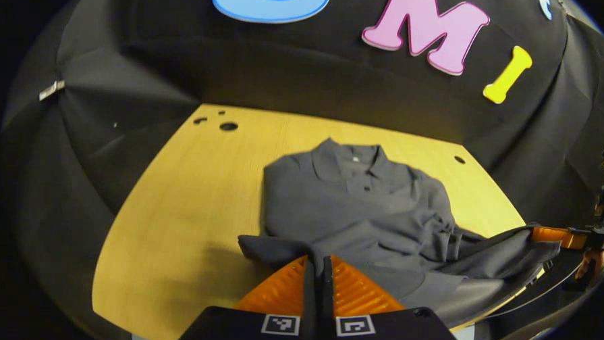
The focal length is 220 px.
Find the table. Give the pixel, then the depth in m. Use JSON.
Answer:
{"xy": [172, 213], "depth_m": 0.342}

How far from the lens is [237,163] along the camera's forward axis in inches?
19.17

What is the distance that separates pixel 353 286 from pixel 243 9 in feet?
1.894

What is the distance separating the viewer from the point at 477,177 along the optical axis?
0.626m

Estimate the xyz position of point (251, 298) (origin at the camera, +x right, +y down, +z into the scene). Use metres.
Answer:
(-0.026, 0.072, 0.088)

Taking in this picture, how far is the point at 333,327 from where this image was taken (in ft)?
0.206

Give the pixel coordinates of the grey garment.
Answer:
(354,207)

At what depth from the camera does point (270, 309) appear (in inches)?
3.11

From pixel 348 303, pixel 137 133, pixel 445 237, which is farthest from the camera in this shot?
pixel 137 133

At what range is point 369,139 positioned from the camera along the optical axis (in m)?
0.665

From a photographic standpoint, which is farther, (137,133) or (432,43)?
(137,133)

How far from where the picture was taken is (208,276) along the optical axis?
26.7 cm

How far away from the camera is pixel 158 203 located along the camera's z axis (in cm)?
35.2

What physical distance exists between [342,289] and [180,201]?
37.5cm

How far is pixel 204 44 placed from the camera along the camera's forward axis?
17.03 inches

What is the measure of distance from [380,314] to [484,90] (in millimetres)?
828

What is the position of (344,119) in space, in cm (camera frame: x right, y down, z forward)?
(13.9, -18.7, 68.4)

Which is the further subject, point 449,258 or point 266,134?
point 266,134

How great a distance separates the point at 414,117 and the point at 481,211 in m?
0.420
